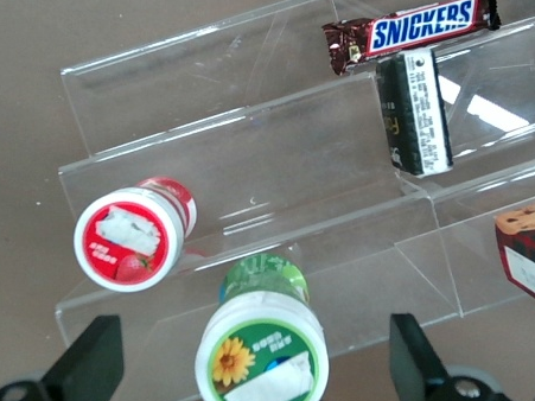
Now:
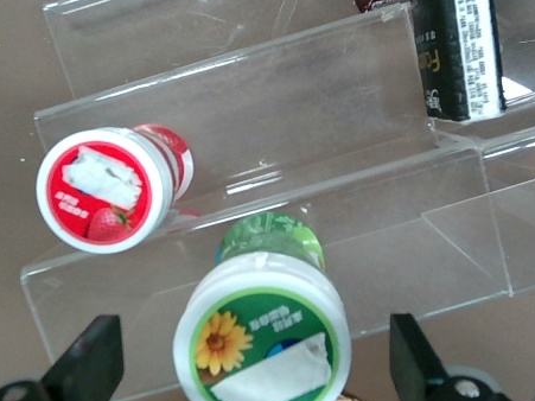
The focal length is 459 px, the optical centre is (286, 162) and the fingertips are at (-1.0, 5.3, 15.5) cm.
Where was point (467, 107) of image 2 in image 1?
[421, 164]
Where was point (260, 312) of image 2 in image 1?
[260, 337]
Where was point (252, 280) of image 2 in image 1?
[253, 314]
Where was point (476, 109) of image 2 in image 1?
[428, 166]
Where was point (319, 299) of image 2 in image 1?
[304, 326]
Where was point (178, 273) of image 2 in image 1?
[188, 304]
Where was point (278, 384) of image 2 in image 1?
[274, 392]
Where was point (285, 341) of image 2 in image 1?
[279, 358]
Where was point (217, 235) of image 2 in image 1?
[220, 273]
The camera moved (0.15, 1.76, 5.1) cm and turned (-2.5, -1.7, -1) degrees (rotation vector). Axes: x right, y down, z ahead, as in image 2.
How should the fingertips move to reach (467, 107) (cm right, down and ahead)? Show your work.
In image 1: (421, 164)
Lens distortion: small
Without the rotation = (421, 164) rotated by (2.5, 1.7, 1) degrees = (436, 146)
Shift in y = 146 - 107 = 39 px
Pixels from centre = 146 - 162 = -16 px
Depth = (focal length * move down - pixels from centre * move ahead) / shift = (459 * 1.76 - (-16) * 5.1) / 39 = (807.84 - (-81.6)) / 39 = 889.44 / 39 = 22.8 cm
Right of the camera = (x - centre x) * depth / focal length = (467 - 286) * 22.8 / 459 = 9.0 cm
Down from the camera = (y - centre y) * depth / focal length = (107 - 162) * 22.8 / 459 = -2.7 cm
From the fingertips = (right, down, depth) - fingertips = (9.0, -2.7, 22.8) - (-1.0, 5.3, 15.5) = (10.0, -8.0, 7.3) cm
Is that point where the fingertips would close? no
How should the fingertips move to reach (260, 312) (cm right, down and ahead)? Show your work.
In image 1: (260, 337)
Lens distortion: small
Without the rotation = (260, 337) rotated by (2.5, 1.7, 1) degrees = (271, 314)
Shift in x = 271 - 260 = 11 px
Pixels from centre = 271 - 286 = -15 px
Depth = (focal length * move right - pixels from centre * move ahead) / shift = (459 * 0.15 - (-15) * 5.1) / 11 = (68.85 - (-76.5)) / 11 = 145.35 / 11 = 13.2 cm
Right of the camera = (x - centre x) * depth / focal length = (260 - 286) * 13.2 / 459 = -0.7 cm
Down from the camera = (y - centre y) * depth / focal length = (312 - 162) * 13.2 / 459 = 4.3 cm
From the fingertips = (right, down, depth) - fingertips = (-0.7, 4.3, 13.2) - (-1.0, 5.3, 15.5) = (0.3, -1.0, -2.3) cm
Is that point where the fingertips would close? maybe
